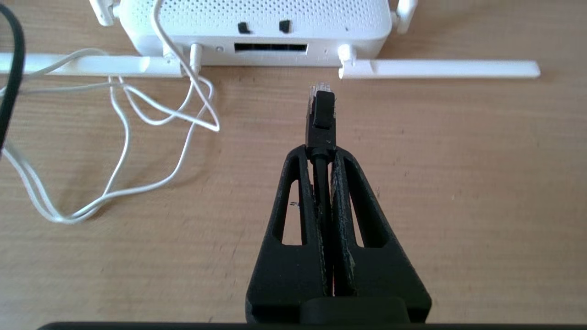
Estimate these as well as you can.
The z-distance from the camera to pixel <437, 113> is 24 centimetres.
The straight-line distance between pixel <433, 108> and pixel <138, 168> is 23 centimetres.
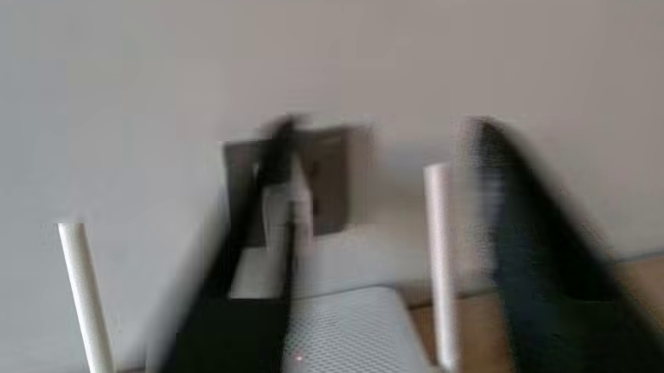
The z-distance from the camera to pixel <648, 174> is 46 centimetres.
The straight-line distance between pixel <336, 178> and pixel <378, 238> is 7 centimetres.
